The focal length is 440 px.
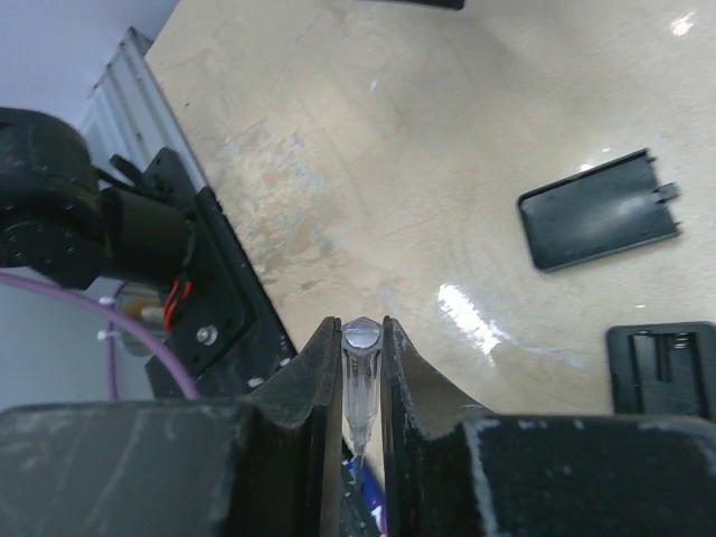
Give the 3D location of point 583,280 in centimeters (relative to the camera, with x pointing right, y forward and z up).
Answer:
(9.4, 18.9, -0.2)

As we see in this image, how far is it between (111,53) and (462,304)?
0.50 metres

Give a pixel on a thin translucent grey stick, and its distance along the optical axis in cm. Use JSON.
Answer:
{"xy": [360, 375], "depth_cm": 13.2}

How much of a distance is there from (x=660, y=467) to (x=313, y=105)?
1.003 ft

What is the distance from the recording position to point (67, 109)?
0.50 meters

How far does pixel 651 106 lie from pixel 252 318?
0.25m

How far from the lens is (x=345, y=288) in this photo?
26.1cm

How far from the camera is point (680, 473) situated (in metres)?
0.03

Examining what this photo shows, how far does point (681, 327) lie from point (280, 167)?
9.88 inches

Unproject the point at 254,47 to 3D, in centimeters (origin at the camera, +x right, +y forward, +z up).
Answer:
(-9.1, 35.2, 18.3)

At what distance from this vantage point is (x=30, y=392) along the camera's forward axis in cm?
45.6

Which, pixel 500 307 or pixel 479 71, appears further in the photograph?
pixel 479 71

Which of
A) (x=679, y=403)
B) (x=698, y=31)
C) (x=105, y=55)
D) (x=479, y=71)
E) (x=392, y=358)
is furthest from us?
(x=105, y=55)

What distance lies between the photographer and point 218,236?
1.081 ft

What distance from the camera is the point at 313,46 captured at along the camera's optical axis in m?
0.31

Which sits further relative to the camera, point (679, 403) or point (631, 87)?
point (631, 87)

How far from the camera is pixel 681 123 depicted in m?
0.18

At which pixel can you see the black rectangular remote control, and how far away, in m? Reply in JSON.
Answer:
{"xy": [662, 367], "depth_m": 0.163}

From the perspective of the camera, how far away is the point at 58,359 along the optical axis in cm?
43.5
